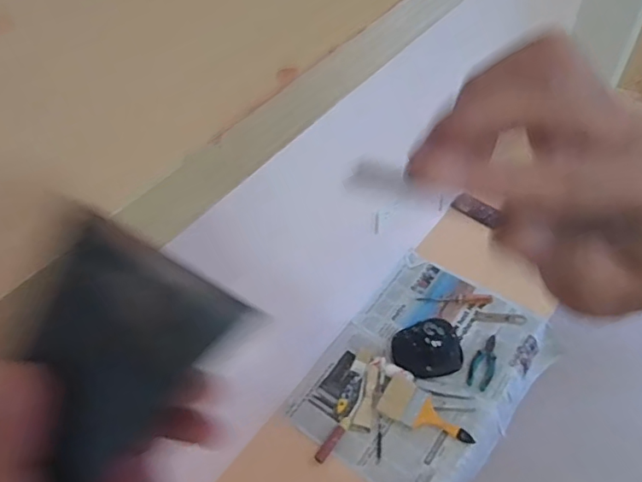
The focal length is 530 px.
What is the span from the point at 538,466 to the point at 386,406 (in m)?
1.128

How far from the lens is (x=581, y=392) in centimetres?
198.2

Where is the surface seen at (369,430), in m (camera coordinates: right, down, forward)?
(0.113, 0.445, 1.243)

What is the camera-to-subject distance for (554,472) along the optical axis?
2018 millimetres

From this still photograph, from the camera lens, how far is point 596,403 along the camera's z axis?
196.2 centimetres

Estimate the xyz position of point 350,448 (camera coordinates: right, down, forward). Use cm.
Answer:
(6.8, 48.0, 122.3)

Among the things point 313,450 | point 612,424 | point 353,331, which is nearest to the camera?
point 313,450

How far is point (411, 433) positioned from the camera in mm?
1230

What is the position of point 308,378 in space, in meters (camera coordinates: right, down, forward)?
(-0.032, 0.349, 1.342)

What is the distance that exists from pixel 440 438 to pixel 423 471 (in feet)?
0.278

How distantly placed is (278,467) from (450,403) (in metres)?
0.432

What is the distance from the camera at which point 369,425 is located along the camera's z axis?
1249 mm

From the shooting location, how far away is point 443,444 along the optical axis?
121.0cm

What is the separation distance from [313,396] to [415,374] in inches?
10.11

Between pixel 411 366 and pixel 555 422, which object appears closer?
pixel 411 366

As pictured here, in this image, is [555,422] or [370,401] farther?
[555,422]

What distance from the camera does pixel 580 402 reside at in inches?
78.01

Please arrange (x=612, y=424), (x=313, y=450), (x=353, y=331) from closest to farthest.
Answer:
1. (x=313, y=450)
2. (x=353, y=331)
3. (x=612, y=424)

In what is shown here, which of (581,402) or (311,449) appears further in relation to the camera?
(581,402)

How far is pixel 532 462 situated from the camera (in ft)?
6.730

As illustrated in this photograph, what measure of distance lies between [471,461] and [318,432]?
0.355 meters

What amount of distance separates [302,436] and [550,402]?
1210 millimetres

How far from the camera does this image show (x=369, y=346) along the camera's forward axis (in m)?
1.379
